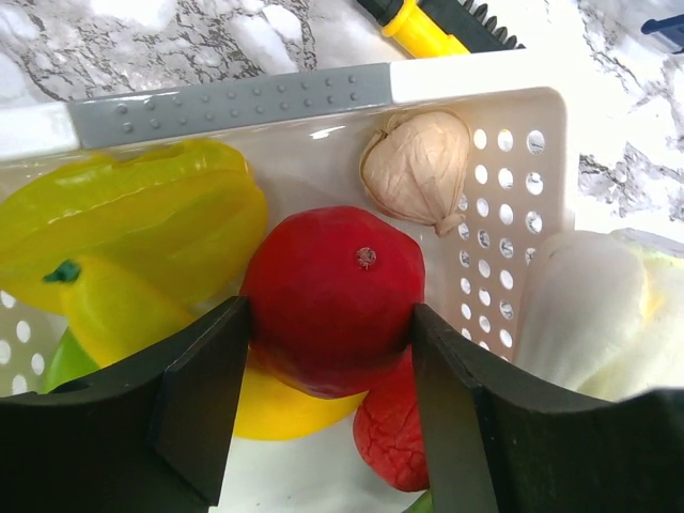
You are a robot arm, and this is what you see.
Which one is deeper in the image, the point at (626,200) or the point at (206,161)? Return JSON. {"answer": "point at (626,200)"}
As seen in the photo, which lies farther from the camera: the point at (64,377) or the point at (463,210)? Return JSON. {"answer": "point at (463,210)"}
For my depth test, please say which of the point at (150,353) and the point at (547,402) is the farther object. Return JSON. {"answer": "point at (150,353)"}
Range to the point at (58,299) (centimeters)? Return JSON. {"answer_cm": 14.0}
